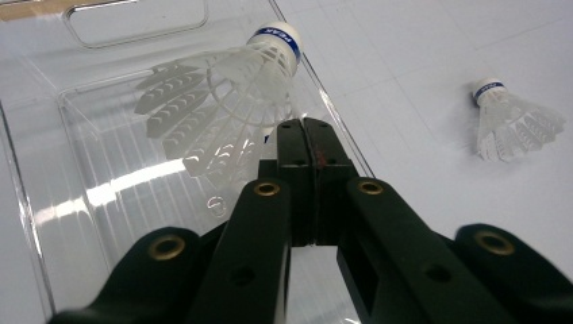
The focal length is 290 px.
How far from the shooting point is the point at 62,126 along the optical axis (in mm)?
208

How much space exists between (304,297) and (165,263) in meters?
0.165

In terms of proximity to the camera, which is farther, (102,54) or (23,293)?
(102,54)

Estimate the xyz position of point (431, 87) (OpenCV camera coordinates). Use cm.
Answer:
(14.5, -7.6, 29.3)

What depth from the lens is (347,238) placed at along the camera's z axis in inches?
3.21

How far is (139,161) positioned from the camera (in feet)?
0.692

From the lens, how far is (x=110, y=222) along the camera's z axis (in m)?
0.193

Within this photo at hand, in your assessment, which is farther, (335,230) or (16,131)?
(16,131)

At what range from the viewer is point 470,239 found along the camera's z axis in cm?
6.2

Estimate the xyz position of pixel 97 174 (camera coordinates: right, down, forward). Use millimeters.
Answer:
(-131, 9, 202)

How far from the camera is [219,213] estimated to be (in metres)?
0.209

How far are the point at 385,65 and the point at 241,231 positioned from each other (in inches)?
10.83

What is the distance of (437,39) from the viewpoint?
319 mm

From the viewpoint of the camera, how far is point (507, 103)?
0.835 ft

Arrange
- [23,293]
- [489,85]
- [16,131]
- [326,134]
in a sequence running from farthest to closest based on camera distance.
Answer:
[489,85] → [16,131] → [23,293] → [326,134]

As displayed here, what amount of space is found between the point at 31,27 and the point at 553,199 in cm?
47.7

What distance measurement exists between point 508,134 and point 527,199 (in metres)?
0.062
